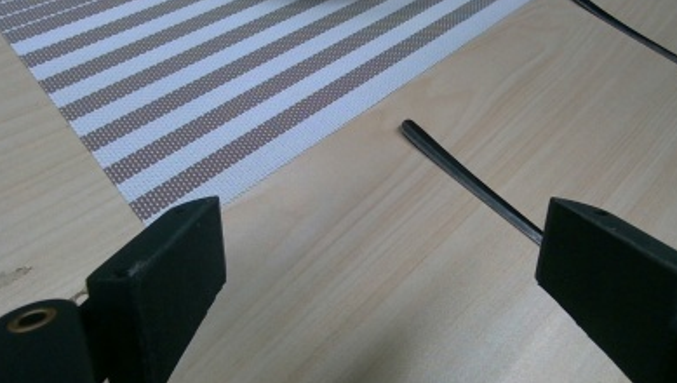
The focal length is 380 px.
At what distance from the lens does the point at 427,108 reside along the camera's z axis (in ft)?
0.664

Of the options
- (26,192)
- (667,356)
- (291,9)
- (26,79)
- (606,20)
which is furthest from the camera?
(606,20)

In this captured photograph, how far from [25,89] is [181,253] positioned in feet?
0.577

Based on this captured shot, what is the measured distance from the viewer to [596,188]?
0.605ft

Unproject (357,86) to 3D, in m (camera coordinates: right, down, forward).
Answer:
(0.011, -0.058, 0.207)

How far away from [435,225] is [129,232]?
0.129m

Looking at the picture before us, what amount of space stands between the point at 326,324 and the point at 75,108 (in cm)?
15.8

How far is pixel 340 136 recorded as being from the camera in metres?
0.188

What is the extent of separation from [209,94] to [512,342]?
179 mm

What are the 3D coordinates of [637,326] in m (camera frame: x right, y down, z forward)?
(0.055, 0.025, 0.067)

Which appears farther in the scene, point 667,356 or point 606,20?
point 606,20

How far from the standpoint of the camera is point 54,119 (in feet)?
0.592

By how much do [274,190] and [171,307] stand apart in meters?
0.099

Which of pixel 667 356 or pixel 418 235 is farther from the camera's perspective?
pixel 418 235

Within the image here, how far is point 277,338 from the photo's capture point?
139mm

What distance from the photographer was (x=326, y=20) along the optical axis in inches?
9.18

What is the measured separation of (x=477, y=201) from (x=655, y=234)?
86 mm

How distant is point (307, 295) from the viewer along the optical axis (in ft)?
0.483

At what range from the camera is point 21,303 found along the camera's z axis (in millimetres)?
138

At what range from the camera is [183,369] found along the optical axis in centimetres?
13.1

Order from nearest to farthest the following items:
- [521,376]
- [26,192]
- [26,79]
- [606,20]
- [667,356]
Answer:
[667,356]
[521,376]
[26,192]
[26,79]
[606,20]

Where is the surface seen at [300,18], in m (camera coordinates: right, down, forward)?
(-0.023, -0.107, 0.232)

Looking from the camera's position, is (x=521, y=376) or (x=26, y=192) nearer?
(x=521, y=376)
